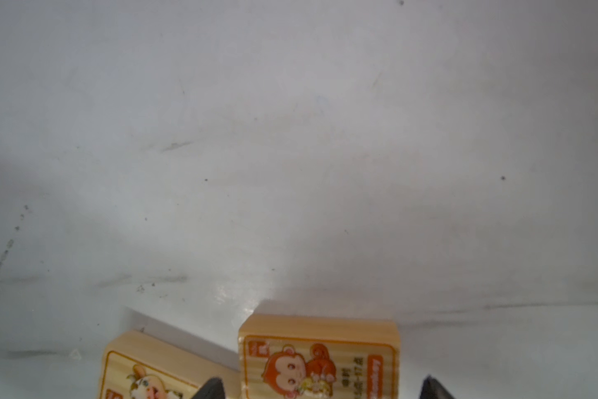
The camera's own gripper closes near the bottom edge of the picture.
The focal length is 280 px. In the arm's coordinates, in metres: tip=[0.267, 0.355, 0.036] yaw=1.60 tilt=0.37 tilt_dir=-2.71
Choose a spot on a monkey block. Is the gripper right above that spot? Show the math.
Monkey block: at (320, 365)
Spot straight below the gripper: (320, 375)
Error right in the image ≈ 0.000 m
Error up in the image ≈ 0.004 m
Image right, in the arm's axes = (cos(yaw), sin(yaw)) = (cos(1.60), sin(1.60)) = (-0.029, 1.000)
Image up, in the arm's axes = (-sin(yaw), cos(yaw)) = (-1.000, -0.029)
Move = error right × image right + error up × image up = 0.000 × (-0.029, 1.000) + 0.004 × (-1.000, -0.029) = (-0.004, 0.000) m
New position = tip + move = (0.267, 0.355) + (-0.004, 0.000) = (0.263, 0.355) m
Distance to move = √((-0.004)² + 0.000²) = 0.004 m
Lined up (within 0.02 m)? 0.004 < 0.02, so yes
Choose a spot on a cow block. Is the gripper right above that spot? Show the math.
Cow block: at (148, 387)
Spot straight below the gripper: (320, 375)
Error right in the image ≈ -0.071 m
Error up in the image ≈ -0.011 m
Image right, in the arm's axes = (cos(yaw), sin(yaw)) = (cos(1.60), sin(1.60)) = (-0.029, 1.000)
Image up, in the arm's axes = (-sin(yaw), cos(yaw)) = (-1.000, -0.029)
Move = error right × image right + error up × image up = -0.071 × (-0.029, 1.000) + (-0.011) × (-1.000, -0.029) = (0.013, -0.071) m
New position = tip + move = (0.267, 0.355) + (0.013, -0.071) = (0.280, 0.284) m
Distance to move = √(0.013² + (-0.071)²) = 0.072 m
Lined up (within 0.02 m)? 0.072 ≥ 0.02, so no
